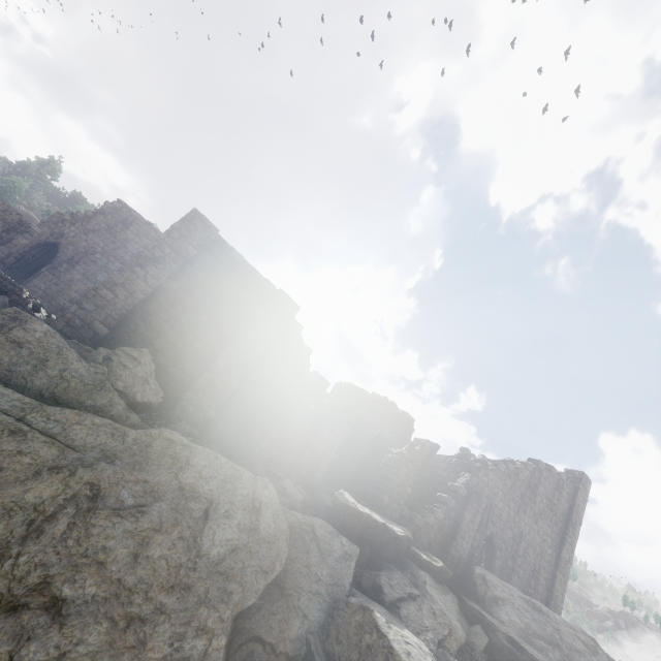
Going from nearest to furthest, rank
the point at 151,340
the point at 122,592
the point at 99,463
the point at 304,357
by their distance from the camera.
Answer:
the point at 122,592 < the point at 99,463 < the point at 151,340 < the point at 304,357

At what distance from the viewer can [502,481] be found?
66.2 ft

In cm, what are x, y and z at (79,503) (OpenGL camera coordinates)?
(-508, -349, -667)

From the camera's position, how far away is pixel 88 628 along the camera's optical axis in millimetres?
5754

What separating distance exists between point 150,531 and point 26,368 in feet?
17.6

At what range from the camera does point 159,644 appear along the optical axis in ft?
19.7

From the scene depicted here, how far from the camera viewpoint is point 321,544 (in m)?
9.41

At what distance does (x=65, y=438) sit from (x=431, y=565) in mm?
13853

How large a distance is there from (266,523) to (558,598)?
23.2 meters

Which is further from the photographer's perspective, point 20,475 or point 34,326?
point 34,326

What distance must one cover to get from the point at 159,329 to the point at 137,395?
3567 millimetres

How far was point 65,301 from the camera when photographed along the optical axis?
23953mm

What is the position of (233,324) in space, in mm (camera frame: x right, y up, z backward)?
(-4008, 236, -13719)

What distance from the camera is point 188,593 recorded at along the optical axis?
22.2 ft

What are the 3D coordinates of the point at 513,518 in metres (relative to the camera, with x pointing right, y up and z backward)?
(11.23, -11.55, -20.25)

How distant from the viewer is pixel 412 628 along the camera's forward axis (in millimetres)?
8906

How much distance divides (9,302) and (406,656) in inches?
616

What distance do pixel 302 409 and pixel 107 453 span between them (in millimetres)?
8015

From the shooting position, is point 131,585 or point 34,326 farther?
point 34,326

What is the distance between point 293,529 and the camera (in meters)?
9.26

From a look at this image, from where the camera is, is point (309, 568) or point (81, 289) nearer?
point (309, 568)

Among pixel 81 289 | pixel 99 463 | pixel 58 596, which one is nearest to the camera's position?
pixel 58 596

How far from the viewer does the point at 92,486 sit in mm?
6980
